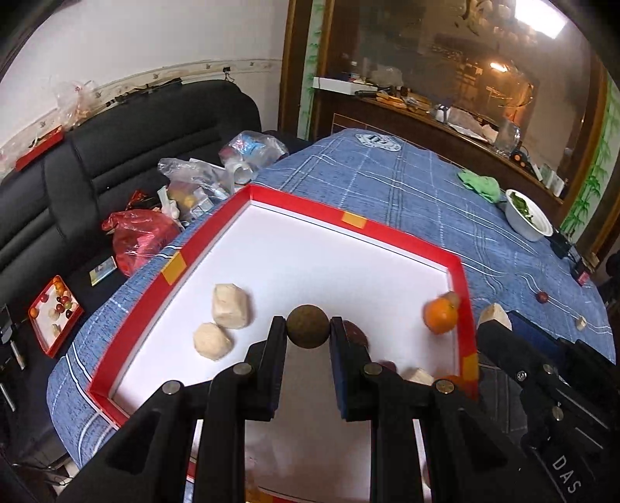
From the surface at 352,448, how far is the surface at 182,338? 5.4 inches
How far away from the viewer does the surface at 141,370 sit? 4.9 inches
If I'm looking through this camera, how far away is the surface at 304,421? 4.9 inches
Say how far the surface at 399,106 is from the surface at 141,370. 38.3 inches
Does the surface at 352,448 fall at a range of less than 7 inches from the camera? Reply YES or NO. YES
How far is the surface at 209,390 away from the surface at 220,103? 43.2 inches
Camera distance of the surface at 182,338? 5.8 inches
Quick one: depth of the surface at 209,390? 2.8 inches
